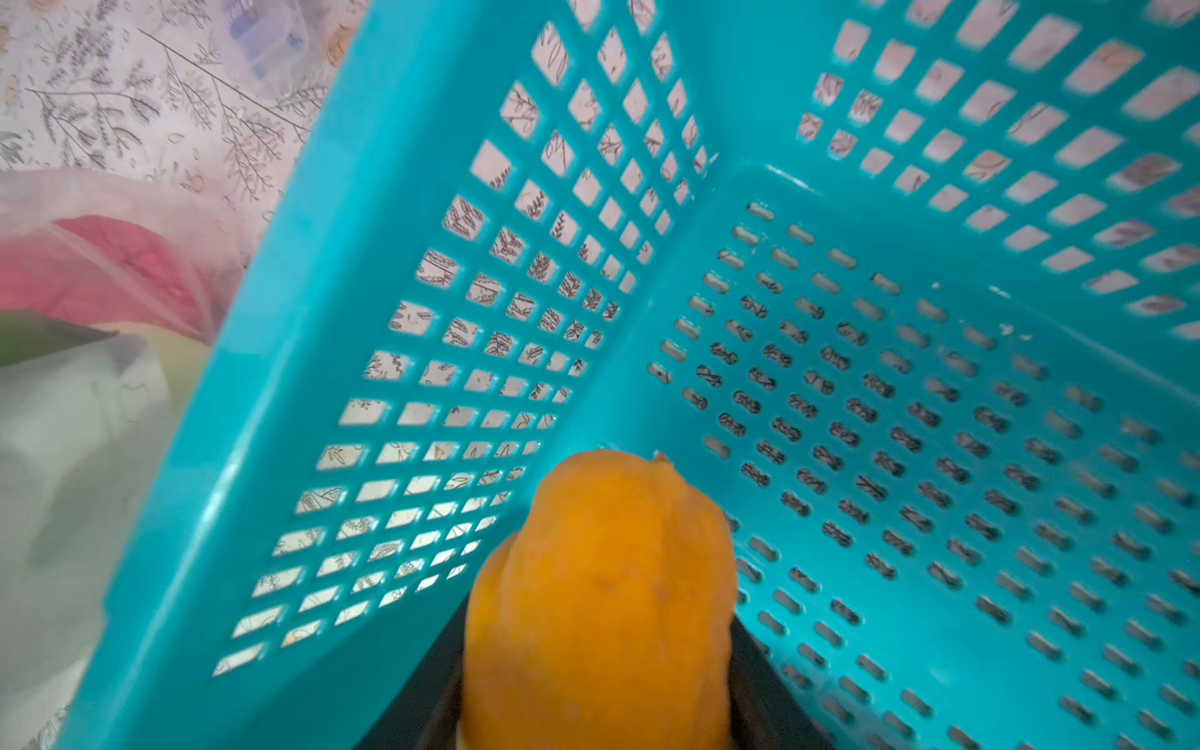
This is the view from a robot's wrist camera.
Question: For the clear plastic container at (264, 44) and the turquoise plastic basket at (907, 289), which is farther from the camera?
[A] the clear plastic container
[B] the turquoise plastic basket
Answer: A

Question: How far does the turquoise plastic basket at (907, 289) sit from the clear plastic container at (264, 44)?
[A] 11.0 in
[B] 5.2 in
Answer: A

